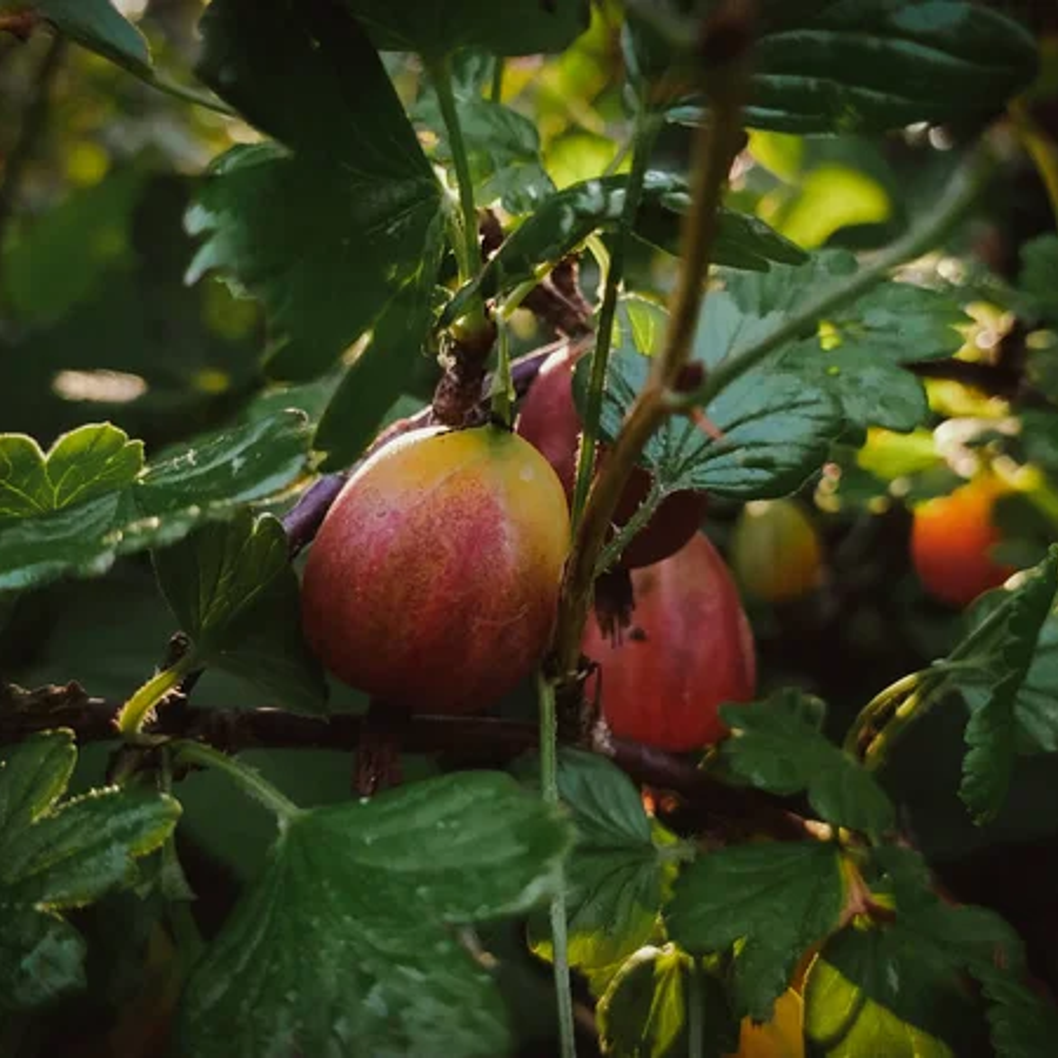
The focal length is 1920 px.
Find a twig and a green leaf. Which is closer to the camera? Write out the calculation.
Twig: at (337, 483), depth ≈ 17.1 cm
Green leaf: at (92, 499), depth ≈ 14.6 cm
Compare the depths: 14.6 < 17.1
Closer to the camera: green leaf
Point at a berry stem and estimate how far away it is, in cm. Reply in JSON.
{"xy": [610, 309], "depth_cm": 14.4}
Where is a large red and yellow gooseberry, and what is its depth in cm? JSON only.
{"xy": [438, 570], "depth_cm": 15.4}
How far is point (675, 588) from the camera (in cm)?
19.7
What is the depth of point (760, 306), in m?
0.170
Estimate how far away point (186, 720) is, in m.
0.160
